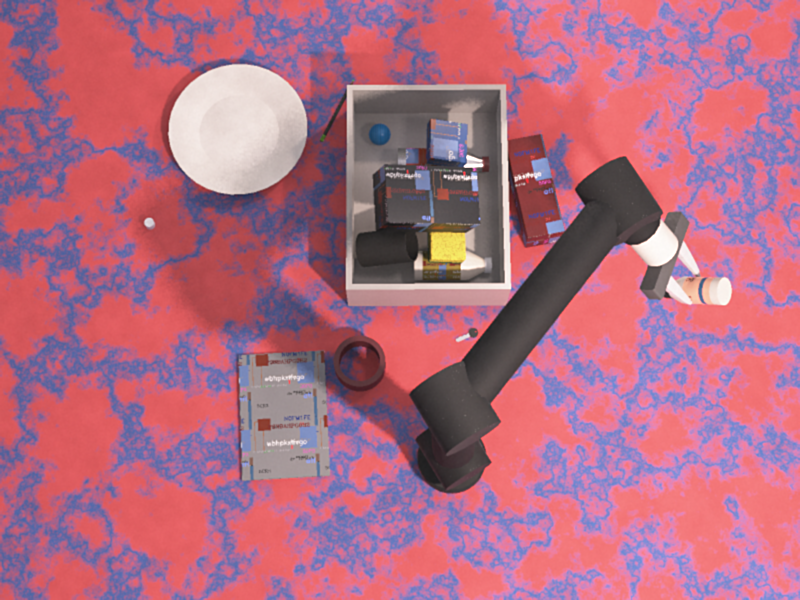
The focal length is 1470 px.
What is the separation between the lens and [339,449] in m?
2.73

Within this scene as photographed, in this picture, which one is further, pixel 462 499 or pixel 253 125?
pixel 253 125

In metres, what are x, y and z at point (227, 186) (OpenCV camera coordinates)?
(-0.332, -0.219, 2.843)

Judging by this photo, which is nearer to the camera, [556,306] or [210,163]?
[556,306]

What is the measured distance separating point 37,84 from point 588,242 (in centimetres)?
125.7

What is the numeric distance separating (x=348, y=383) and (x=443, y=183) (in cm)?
40.6

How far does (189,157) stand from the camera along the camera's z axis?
2.86 meters

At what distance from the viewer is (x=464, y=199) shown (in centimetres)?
268.4

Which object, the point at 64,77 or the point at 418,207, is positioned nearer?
the point at 418,207

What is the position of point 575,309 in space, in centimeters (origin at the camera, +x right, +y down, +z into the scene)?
(33.3, 1.8, 279.9)

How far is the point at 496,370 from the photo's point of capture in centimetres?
216.8

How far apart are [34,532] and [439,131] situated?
3.454ft

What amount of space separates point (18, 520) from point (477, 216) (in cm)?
100.6

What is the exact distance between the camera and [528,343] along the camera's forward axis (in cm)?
219.4

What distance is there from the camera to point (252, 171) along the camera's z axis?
9.389 feet

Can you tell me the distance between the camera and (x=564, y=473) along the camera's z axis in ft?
8.92

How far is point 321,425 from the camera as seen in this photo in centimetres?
273.3
